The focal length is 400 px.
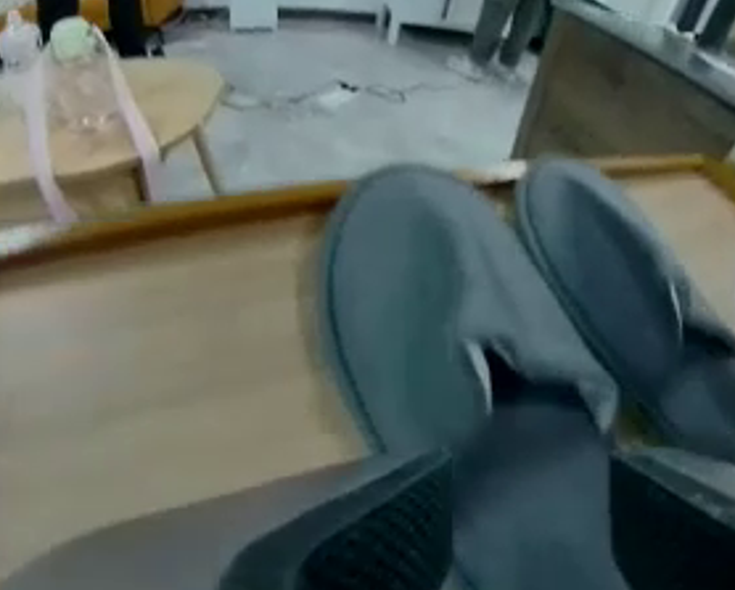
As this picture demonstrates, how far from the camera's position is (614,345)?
164mm

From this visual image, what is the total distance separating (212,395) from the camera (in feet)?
0.544

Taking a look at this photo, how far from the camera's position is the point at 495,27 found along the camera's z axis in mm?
1868

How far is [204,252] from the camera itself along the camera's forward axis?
0.666ft

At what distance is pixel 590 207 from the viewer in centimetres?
18.8

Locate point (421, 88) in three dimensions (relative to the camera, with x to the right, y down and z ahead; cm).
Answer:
(22.6, -106.5, 193.5)

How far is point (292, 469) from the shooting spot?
149mm

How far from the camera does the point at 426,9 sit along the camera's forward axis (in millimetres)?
2272

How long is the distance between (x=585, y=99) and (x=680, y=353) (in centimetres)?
49.9

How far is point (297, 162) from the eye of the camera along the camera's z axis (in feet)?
4.691

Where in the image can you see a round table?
(14, 160)

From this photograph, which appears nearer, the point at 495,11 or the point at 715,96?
the point at 715,96

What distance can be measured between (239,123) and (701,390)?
1759 mm

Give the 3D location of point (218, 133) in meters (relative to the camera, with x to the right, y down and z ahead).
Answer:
(-0.594, -0.590, 1.532)

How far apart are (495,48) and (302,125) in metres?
1.282

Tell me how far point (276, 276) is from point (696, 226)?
0.983 ft

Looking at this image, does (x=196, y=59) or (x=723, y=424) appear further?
(x=196, y=59)

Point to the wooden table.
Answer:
[67,382]

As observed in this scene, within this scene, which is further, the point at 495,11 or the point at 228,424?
the point at 495,11
